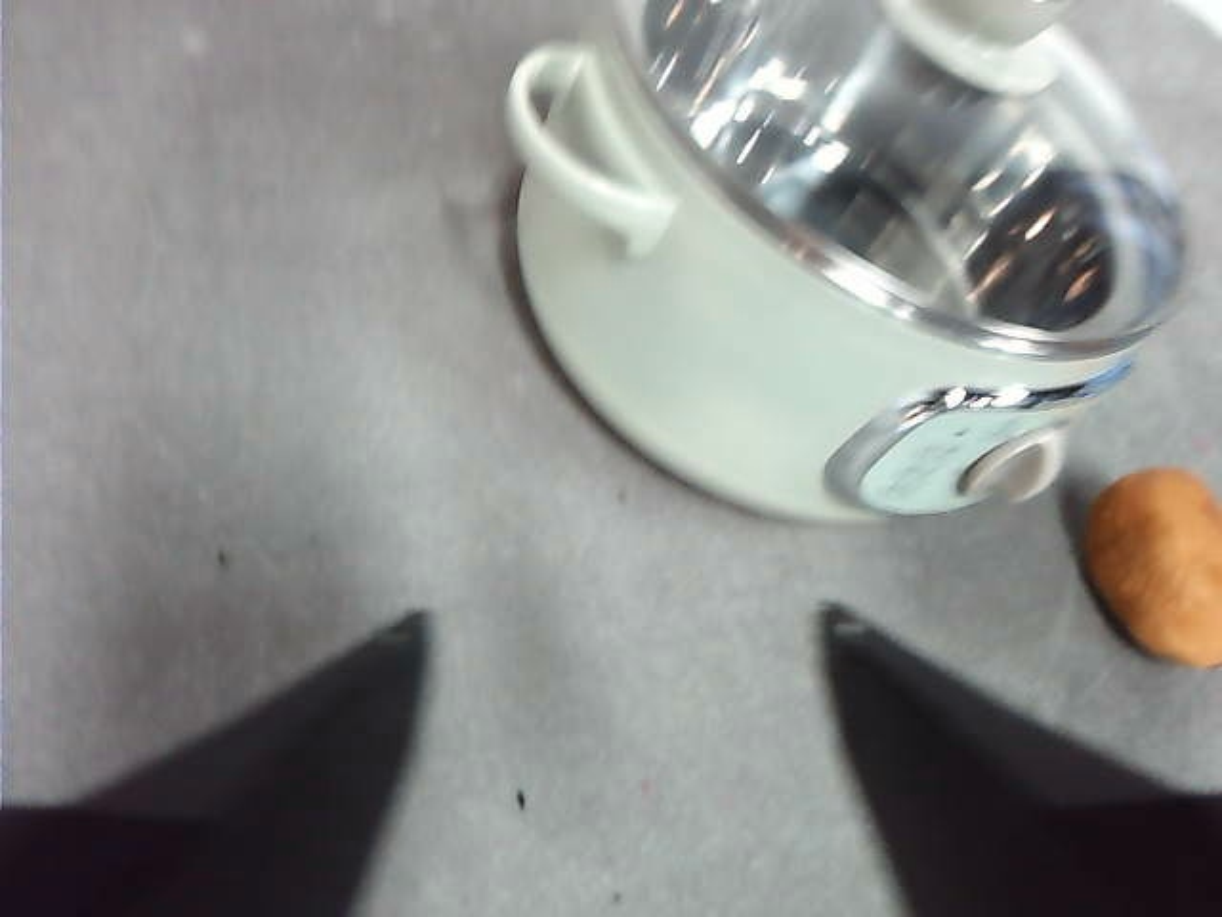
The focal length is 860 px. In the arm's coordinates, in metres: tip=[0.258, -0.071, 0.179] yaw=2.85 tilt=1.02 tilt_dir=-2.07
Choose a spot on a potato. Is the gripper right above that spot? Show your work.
Potato: pixel (1156, 524)
Going straight down, the gripper lands at: (444, 861)
Gap right in the image ≈ 0.284 m
Gap up in the image ≈ 0.144 m
Image right, in the arm's axes = (cos(yaw), sin(yaw)) = (cos(2.85), sin(2.85)) = (-0.958, 0.287)
Image up, in the arm's axes = (-sin(yaw), cos(yaw)) = (-0.287, -0.958)
Move = gap right * image right + gap up * image up = 0.284 * (-0.958, 0.287) + 0.144 * (-0.287, -0.958) = (-0.313, -0.056) m
New position = tip + move = (0.258, -0.071) + (-0.313, -0.056) = (-0.055, -0.127) m
Length of the move = sqrt((-0.313)^2 + (-0.056)^2) = 0.318 m
Lined up (within 0.02 m)? 0.318 >= 0.02, so no
